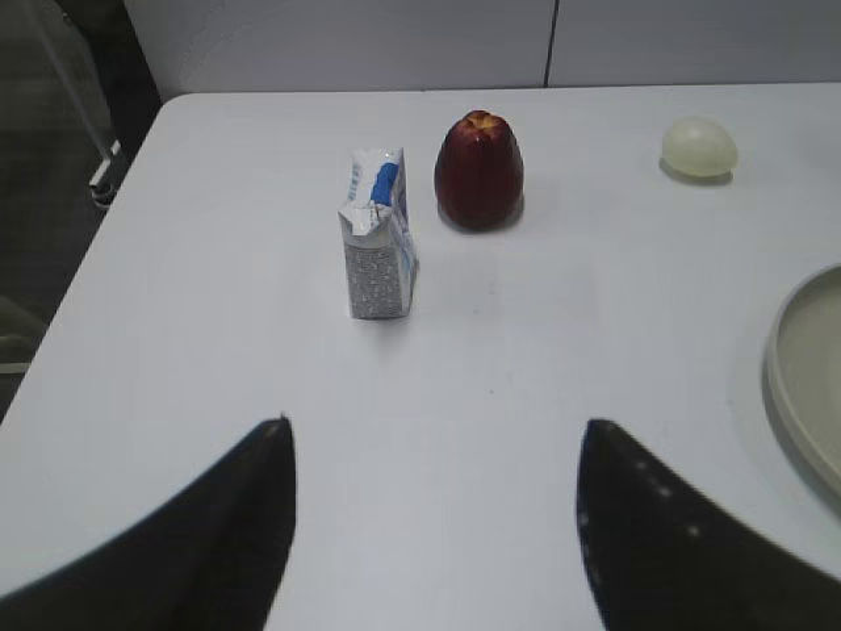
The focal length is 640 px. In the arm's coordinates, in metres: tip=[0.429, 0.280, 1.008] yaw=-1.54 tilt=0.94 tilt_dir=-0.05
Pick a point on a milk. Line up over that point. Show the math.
Milk: pixel (380, 237)
Spot straight below the gripper: (378, 622)
Gap right in the image ≈ -0.011 m
Gap up in the image ≈ 0.191 m
Image right, in the arm's axes = (cos(yaw), sin(yaw)) = (cos(-1.54), sin(-1.54)) = (0.031, -1.000)
Image up, in the arm's axes = (-sin(yaw), cos(yaw)) = (1.000, 0.031)
Move = gap right × image right + gap up × image up = -0.011 × (0.031, -1.000) + 0.191 × (1.000, 0.031) = (0.191, 0.017) m
Target = tip + move = (0.429, 0.280) + (0.191, 0.017) = (0.620, 0.297) m
Length of the move = √(0.191² + 0.017²) = 0.192 m
Lined up already (within 0.02 m)? 0.192 ≥ 0.02, so no
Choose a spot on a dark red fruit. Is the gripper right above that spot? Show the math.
Dark red fruit: pixel (480, 168)
Spot straight below the gripper: (378, 622)
Gap right in the image ≈ 0.053 m
Gap up in the image ≈ 0.269 m
Image right, in the arm's axes = (cos(yaw), sin(yaw)) = (cos(-1.54), sin(-1.54)) = (0.031, -1.000)
Image up, in the arm's axes = (-sin(yaw), cos(yaw)) = (1.000, 0.031)
Move = gap right × image right + gap up × image up = 0.053 × (0.031, -1.000) + 0.269 × (1.000, 0.031) = (0.271, -0.045) m
Target = tip + move = (0.429, 0.280) + (0.271, -0.045) = (0.700, 0.235) m
Length of the move = √(0.271² + (-0.045)²) = 0.275 m
Lined up (within 0.02 m)? 0.275 ≥ 0.02, so no
